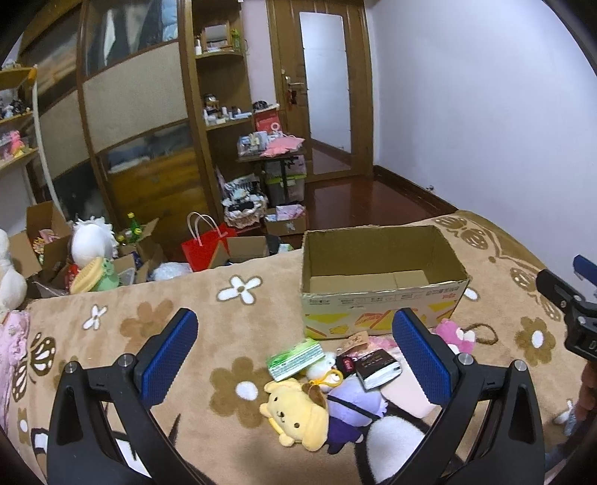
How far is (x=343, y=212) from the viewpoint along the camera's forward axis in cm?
162.8

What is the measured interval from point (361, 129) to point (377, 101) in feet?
1.13

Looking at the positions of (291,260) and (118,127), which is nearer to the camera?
(291,260)

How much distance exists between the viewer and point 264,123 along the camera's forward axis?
1531 mm

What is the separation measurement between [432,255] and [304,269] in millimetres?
244

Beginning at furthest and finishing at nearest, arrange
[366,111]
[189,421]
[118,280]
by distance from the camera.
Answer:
[366,111], [118,280], [189,421]

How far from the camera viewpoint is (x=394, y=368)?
219mm

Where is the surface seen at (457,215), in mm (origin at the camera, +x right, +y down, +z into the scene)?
(511, -90, 593)

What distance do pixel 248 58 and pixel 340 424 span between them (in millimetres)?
2030

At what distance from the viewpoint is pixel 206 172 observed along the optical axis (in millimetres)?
1184

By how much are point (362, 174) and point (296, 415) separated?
2.30m

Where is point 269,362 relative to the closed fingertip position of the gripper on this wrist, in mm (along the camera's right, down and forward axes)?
(-35, 122, 146)

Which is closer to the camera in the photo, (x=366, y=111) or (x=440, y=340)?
(x=440, y=340)

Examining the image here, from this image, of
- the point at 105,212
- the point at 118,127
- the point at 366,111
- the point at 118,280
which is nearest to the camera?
the point at 118,280

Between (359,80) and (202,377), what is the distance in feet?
7.51

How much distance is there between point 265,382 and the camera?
0.945 feet

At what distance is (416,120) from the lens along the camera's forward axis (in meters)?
1.45

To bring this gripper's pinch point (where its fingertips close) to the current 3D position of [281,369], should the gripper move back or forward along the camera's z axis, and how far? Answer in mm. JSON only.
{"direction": "forward", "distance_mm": 133}

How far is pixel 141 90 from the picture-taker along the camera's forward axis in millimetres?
820

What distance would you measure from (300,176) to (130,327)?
145.8 cm

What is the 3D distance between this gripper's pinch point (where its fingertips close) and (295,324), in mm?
259

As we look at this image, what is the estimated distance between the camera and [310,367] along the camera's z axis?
0.28 metres

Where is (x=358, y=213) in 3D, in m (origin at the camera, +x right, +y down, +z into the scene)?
(0.446, -0.218, 1.604)

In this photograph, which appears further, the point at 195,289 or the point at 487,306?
the point at 195,289

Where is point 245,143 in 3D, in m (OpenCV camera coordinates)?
(-0.294, -0.588, 1.243)

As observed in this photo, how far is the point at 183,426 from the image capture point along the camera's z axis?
0.22 m

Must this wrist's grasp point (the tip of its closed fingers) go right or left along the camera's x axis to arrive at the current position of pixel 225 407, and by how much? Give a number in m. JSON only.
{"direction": "left", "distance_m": 0.100}
